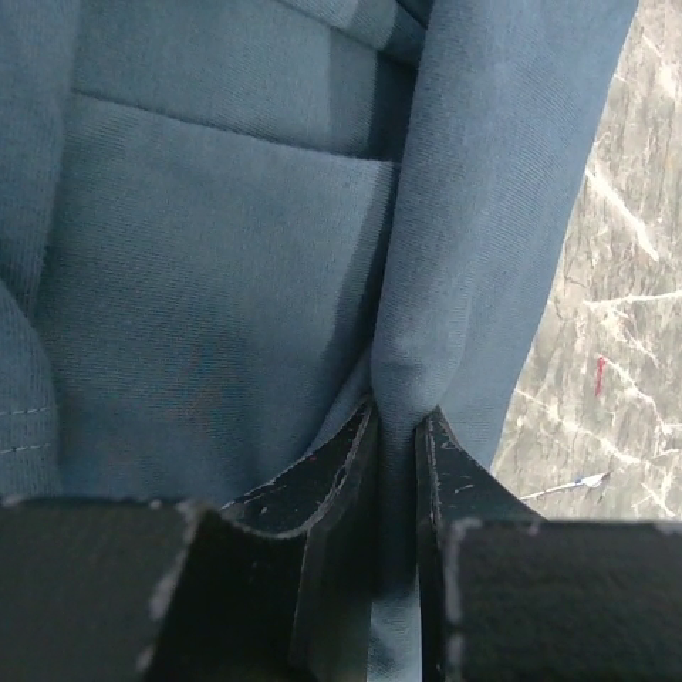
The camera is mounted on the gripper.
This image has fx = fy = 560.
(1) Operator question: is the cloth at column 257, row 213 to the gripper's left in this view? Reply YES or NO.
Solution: YES
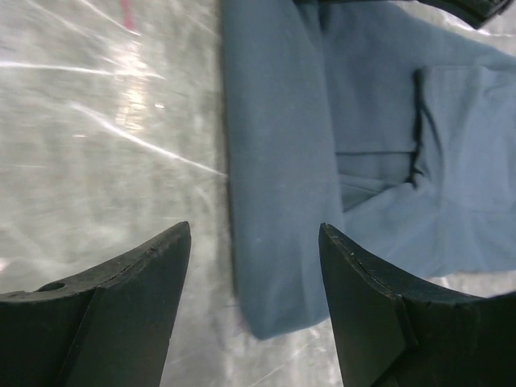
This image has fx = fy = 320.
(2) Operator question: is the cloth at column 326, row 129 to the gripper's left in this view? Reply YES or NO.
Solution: NO
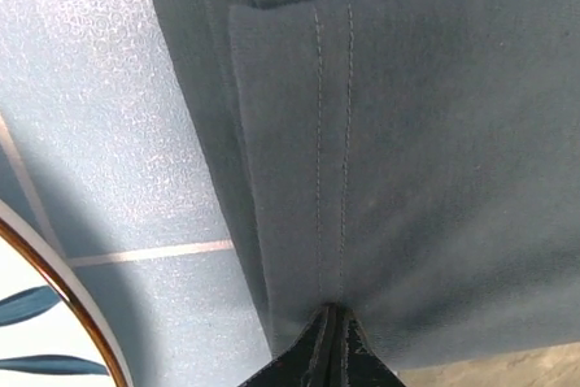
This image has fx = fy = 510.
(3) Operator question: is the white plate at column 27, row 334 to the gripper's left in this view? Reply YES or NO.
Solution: YES
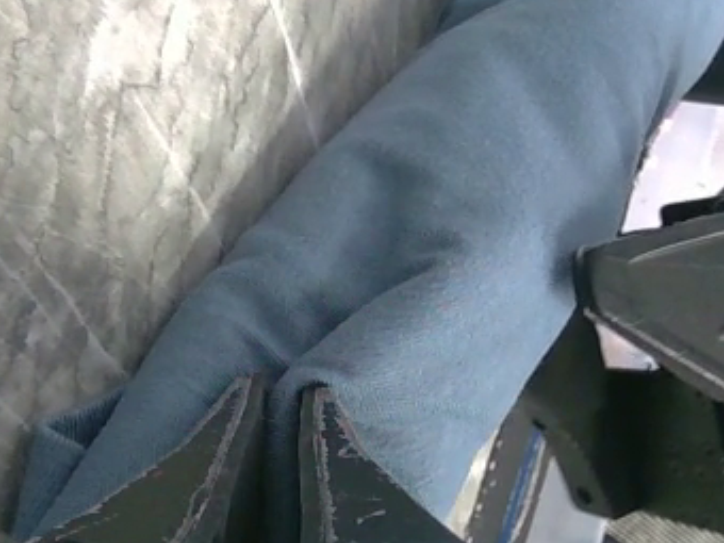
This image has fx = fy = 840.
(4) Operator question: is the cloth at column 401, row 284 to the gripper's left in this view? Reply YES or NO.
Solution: NO
